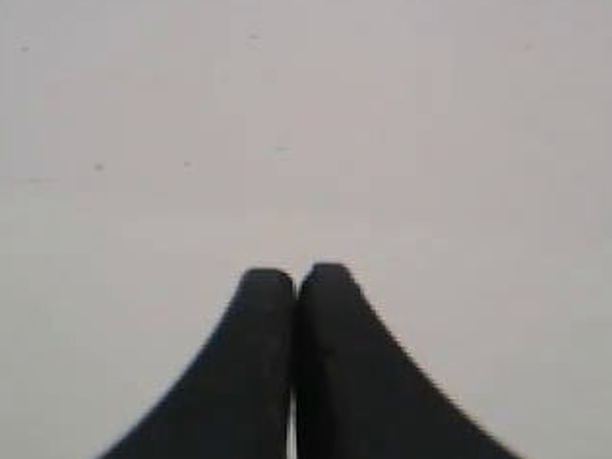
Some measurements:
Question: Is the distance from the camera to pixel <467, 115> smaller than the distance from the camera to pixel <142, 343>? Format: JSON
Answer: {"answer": false}

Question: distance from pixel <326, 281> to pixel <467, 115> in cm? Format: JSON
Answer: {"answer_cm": 41.3}

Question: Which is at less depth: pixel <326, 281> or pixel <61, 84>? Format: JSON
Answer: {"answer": "pixel <326, 281>"}

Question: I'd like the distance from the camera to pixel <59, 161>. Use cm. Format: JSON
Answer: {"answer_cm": 46.8}

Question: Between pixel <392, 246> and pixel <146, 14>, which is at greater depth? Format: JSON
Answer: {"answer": "pixel <146, 14>"}

